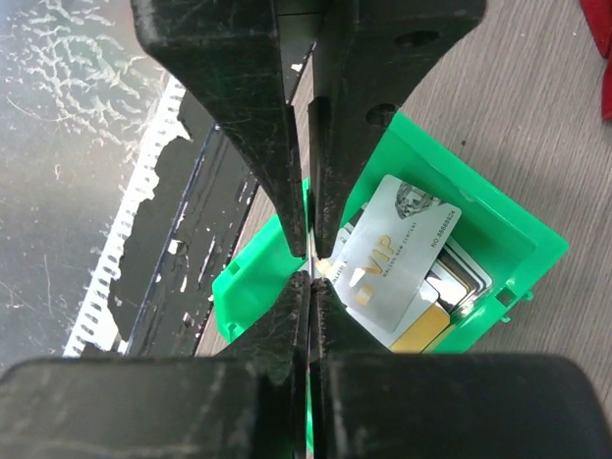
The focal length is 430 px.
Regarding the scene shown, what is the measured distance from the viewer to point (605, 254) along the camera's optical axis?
237mm

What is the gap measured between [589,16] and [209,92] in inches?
10.96

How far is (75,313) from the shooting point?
1.264 ft

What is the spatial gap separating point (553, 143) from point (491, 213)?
4.08 inches

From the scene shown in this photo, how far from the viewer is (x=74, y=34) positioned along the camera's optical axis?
450mm

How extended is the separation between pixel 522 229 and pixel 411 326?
92 mm

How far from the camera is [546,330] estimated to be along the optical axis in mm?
242

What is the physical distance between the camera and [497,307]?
18.4cm

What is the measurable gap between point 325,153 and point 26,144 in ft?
1.482

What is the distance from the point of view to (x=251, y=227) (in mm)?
333

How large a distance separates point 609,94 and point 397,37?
24.2 cm

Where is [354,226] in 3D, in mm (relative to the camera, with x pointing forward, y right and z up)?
(279, 32, 2)

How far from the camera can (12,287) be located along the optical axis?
424 millimetres

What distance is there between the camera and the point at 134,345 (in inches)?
14.01

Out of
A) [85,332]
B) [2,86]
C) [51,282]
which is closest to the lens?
[85,332]

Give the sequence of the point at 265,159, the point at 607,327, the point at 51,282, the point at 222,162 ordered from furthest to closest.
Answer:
the point at 51,282, the point at 222,162, the point at 607,327, the point at 265,159

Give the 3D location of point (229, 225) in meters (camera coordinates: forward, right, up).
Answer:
(0.341, -0.061, 0.003)

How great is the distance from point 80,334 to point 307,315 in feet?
1.134

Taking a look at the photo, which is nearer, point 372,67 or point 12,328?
point 372,67

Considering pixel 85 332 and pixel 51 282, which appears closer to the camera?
pixel 85 332

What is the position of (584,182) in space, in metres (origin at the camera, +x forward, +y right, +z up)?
(0.248, 0.167, 0.028)

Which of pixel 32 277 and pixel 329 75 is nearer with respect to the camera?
pixel 329 75

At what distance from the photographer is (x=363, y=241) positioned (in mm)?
268
